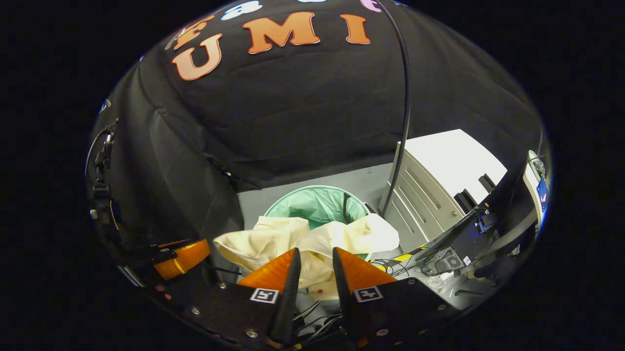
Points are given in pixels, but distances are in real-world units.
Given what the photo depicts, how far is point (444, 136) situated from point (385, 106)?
0.400 meters

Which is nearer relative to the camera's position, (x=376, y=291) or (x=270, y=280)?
(x=376, y=291)

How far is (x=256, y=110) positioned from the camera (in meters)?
0.696

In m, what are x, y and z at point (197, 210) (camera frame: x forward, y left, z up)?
(0.747, 0.714, -0.217)

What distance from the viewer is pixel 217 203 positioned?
89.0 centimetres

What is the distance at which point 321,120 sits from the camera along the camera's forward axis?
0.787 meters

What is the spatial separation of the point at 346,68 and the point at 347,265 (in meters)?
0.853

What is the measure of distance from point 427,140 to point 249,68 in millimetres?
869

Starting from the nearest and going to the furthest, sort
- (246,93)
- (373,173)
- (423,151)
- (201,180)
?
(423,151)
(246,93)
(201,180)
(373,173)

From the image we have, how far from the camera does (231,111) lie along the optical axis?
2.184ft

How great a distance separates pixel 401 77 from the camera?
60.1 centimetres

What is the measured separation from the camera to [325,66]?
0.563 metres

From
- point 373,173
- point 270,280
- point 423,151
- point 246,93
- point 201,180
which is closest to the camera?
point 270,280

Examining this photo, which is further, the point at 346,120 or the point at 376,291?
the point at 346,120

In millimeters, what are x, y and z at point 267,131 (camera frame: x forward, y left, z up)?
(797, 256, 295)

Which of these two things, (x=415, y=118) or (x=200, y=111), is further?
(x=415, y=118)

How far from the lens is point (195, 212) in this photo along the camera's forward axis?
0.732 m

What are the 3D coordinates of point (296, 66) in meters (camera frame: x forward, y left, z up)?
(0.549, 0.081, 0.604)

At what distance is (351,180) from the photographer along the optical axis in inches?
41.43

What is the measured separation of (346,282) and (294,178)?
1.009 m

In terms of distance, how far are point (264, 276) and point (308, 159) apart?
0.917 meters

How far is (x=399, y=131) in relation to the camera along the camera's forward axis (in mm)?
881

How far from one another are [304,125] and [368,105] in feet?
1.258
